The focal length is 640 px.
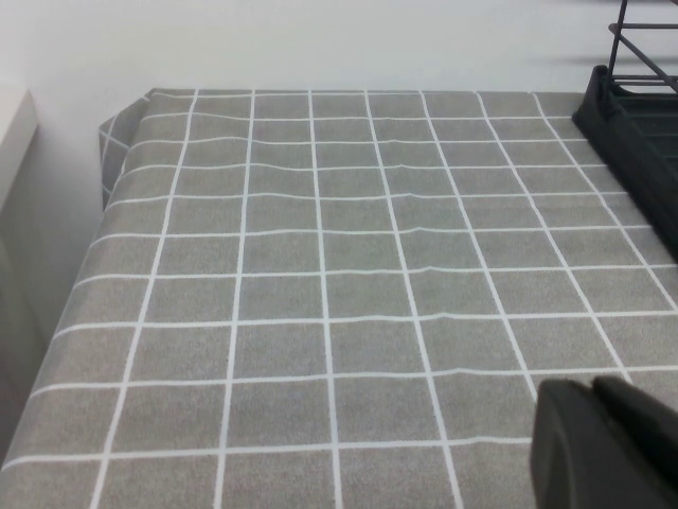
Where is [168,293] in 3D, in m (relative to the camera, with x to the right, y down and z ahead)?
(-0.095, 0.017, 0.367)

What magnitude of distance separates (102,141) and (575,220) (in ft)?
1.357

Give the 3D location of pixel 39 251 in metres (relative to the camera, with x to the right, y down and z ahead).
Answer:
(-0.311, -0.012, 0.680)

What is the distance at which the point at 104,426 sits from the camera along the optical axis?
0.297m

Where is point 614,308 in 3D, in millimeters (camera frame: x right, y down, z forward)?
(158, 25, 364)

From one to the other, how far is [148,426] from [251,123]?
0.296 meters

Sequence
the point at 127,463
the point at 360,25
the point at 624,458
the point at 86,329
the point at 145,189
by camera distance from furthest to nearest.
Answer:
the point at 360,25 → the point at 145,189 → the point at 86,329 → the point at 127,463 → the point at 624,458

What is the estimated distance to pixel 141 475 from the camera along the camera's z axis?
27.9 centimetres

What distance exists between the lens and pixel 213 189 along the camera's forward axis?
44.9 cm

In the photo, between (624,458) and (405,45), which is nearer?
(624,458)

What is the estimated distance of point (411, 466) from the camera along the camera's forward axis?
0.928ft

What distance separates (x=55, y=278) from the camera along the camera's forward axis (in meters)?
0.706

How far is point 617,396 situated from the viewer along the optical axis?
101 mm

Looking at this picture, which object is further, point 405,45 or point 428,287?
point 405,45

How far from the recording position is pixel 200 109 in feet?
1.772

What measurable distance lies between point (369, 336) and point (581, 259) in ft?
0.494

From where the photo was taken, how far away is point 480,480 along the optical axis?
0.278 m

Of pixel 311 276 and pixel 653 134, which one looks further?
pixel 653 134

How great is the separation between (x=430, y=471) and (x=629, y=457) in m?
0.209

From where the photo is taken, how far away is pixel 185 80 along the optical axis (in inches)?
22.10

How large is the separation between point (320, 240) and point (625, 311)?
0.183m

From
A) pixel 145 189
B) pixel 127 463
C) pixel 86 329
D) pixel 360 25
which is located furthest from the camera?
pixel 360 25

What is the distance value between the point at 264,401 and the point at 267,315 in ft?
0.192
